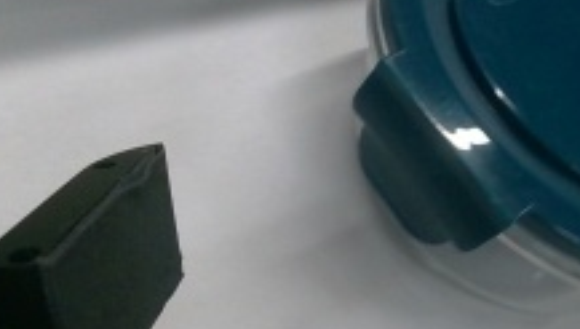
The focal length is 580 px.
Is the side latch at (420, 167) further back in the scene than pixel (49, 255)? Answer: Yes
